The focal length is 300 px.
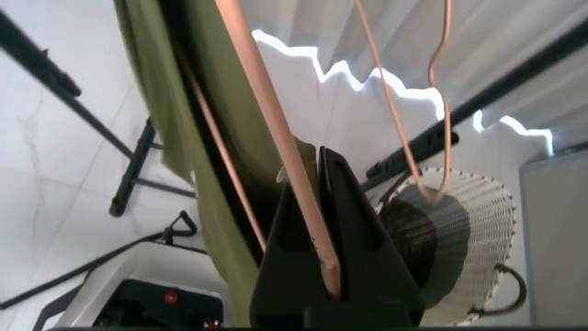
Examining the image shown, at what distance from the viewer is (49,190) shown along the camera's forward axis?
3.300 feet

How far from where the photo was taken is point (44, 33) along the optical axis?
1.165 m

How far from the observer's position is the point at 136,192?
1.048 m

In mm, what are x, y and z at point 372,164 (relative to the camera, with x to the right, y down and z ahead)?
(335, -3, 1231)

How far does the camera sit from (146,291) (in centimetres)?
74.2

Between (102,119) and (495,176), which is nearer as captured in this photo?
(102,119)

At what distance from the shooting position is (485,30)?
0.968 metres

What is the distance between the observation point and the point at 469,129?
1351 mm

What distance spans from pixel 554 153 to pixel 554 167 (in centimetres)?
14.3

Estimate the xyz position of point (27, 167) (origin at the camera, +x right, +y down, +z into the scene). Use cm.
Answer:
(-91.4, 1.1, 101.5)

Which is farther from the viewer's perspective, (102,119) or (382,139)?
(382,139)

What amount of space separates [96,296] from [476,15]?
133.4 cm

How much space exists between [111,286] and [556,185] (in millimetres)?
1623

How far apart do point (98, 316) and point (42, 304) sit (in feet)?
1.266

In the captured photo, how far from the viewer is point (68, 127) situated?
42.39 inches

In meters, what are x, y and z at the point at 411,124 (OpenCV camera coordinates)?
(0.527, -0.177, 1.307)

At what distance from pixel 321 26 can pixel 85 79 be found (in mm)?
938

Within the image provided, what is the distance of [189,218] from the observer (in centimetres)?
104.8

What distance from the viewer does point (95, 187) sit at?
1031mm

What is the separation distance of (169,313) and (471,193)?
88.5 centimetres
